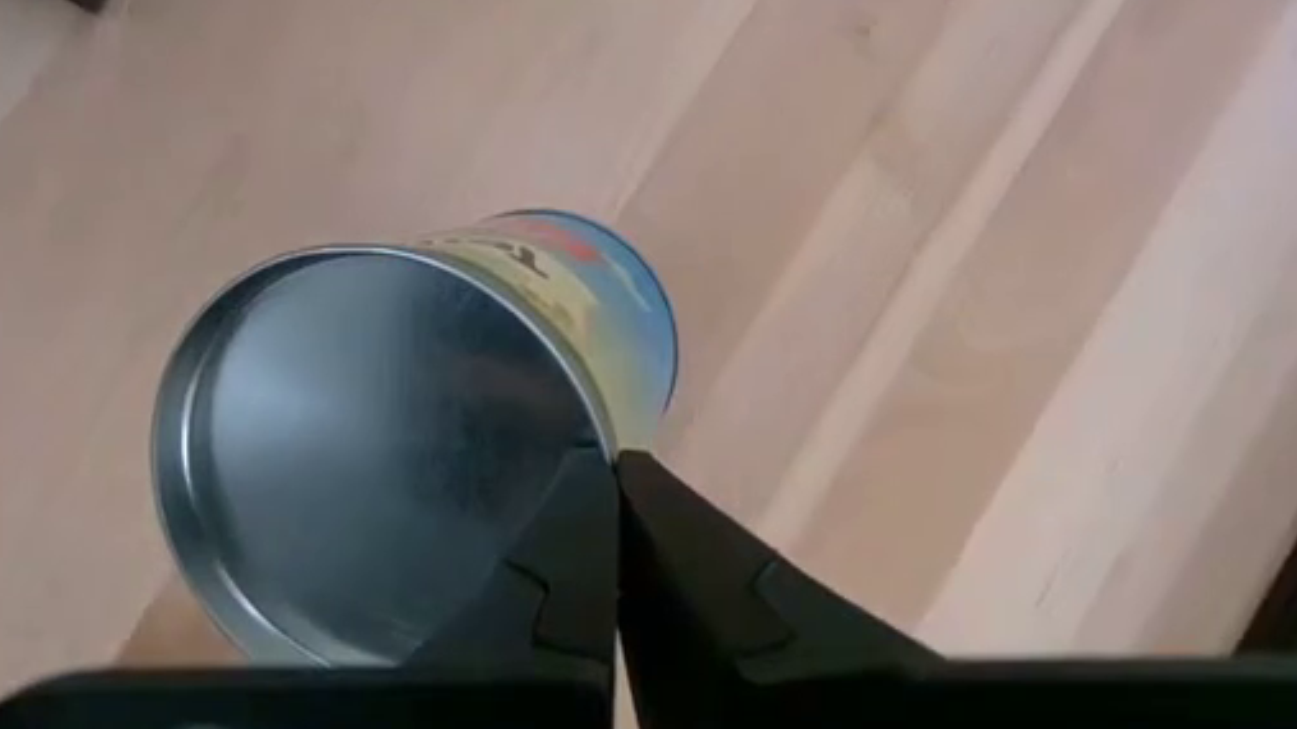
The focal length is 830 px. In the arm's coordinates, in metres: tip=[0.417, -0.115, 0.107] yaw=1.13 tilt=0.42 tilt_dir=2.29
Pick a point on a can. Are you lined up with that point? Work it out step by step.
Can: at (395, 374)
Going straight down, the gripper lands at: (501, 438)
Error right in the image ~ -0.029 m
Error up in the image ~ 0.016 m
Image right, in the arm's axes = (cos(yaw), sin(yaw)) = (cos(1.13), sin(1.13)) = (0.427, 0.904)
Image up, in the arm's axes = (-sin(yaw), cos(yaw)) = (-0.904, 0.427)
Move = error right * image right + error up * image up = -0.029 * (0.427, 0.904) + 0.016 * (-0.904, 0.427) = (-0.027, -0.019) m
Goal = tip + move = (0.417, -0.115) + (-0.027, -0.019) = (0.390, -0.134) m
Length of the move = sqrt((-0.027)**2 + (-0.019)**2) = 0.033 m
Lined up (within 0.02 m)? 0.033 >= 0.02, so no
